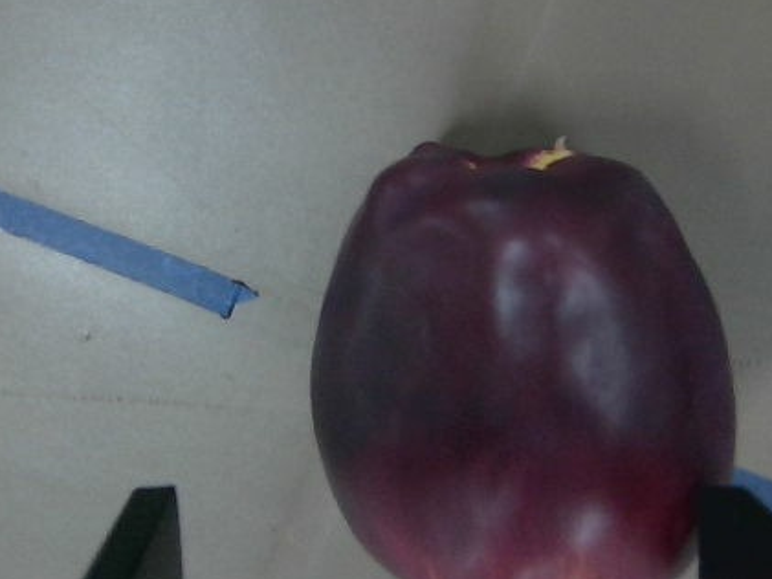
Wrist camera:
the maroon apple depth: 0.135 m
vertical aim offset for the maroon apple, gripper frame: up by 0.031 m
